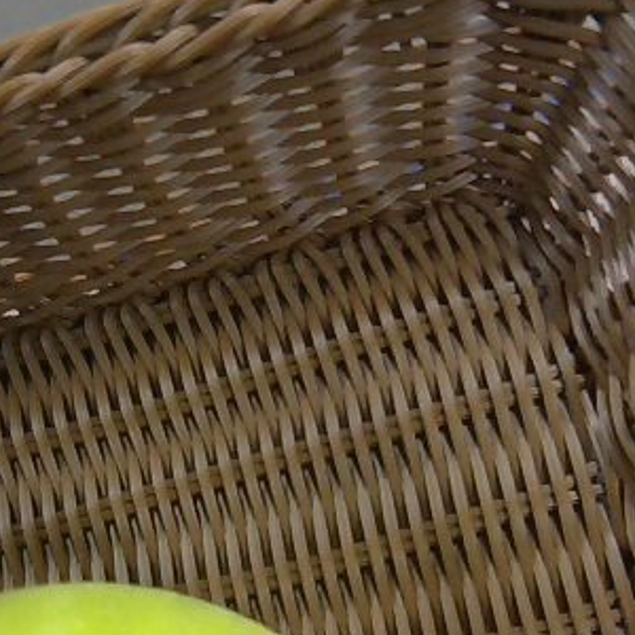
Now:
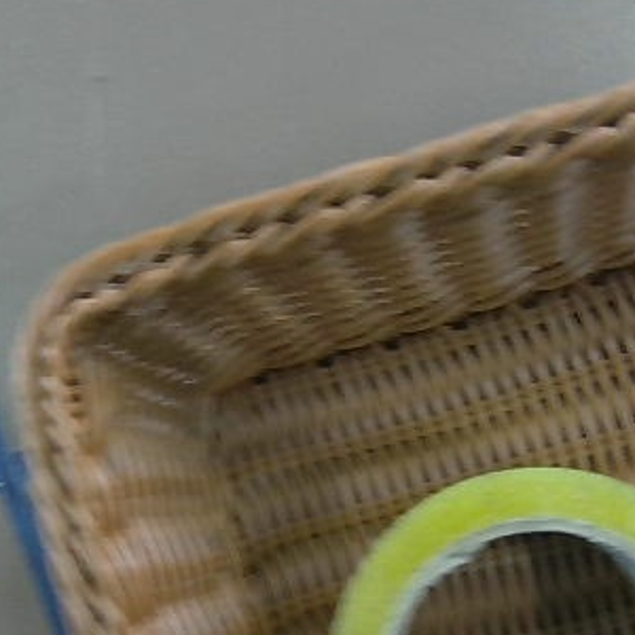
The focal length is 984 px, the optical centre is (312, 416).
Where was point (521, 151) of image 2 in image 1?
[158, 37]
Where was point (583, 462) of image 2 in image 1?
[296, 472]
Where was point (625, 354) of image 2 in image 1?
[357, 333]
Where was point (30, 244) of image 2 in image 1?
out of view
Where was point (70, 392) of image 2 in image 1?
out of view
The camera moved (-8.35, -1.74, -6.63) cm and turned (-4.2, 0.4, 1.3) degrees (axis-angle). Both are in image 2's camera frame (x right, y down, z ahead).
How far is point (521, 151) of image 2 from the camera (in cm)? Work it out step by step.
In image 1: (158, 37)
Lens distortion: small
With the camera's turn undone = (158, 37) rotated by (4.2, -0.4, -1.3) degrees = (136, -45)
Parallax in x = 136 - 521 = -385 px
Pixels from centre = 136 - 312 = -176 px
Depth = (focal length * move right - pixels from centre * move ahead) / parallax = (984 * (-8.35) - (-176) * (-6.63)) / (-385) = (-8216.4 - 1166.88) / (-385) = -9383.28 / (-385) = 24.4 cm
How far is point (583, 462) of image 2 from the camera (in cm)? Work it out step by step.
In image 1: (296, 472)
Lens distortion: small
With the camera's turn undone = (296, 472) rotated by (4.2, -0.4, -1.3) degrees = (290, 400)
Parallax in x = 290 - 583 = -293 px
Pixels from centre = 290 - 312 = -22 px
Depth = (focal length * move right - pixels from centre * move ahead) / parallax = (984 * (-8.35) - (-22) * (-6.63)) / (-293) = (-8216.4 - 145.86) / (-293) = -8362.26 / (-293) = 28.5 cm
